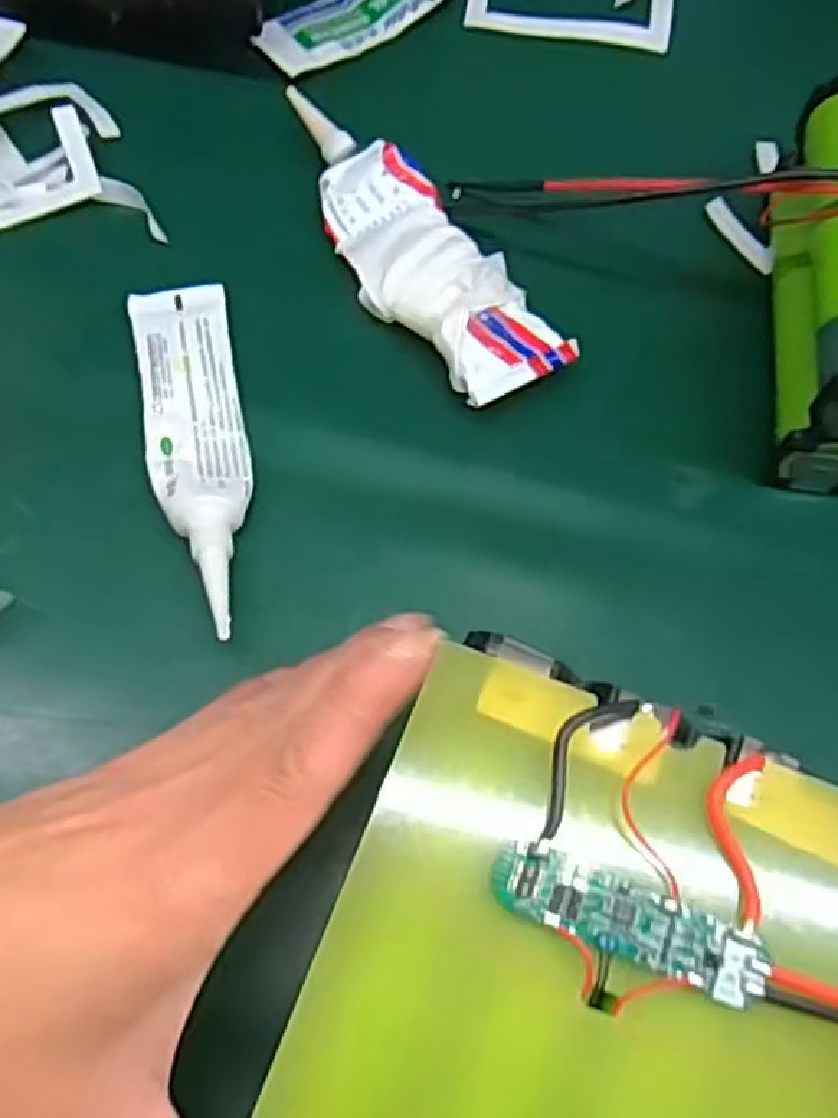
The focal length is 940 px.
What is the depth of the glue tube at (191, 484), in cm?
35.2
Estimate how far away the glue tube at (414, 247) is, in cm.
38.8
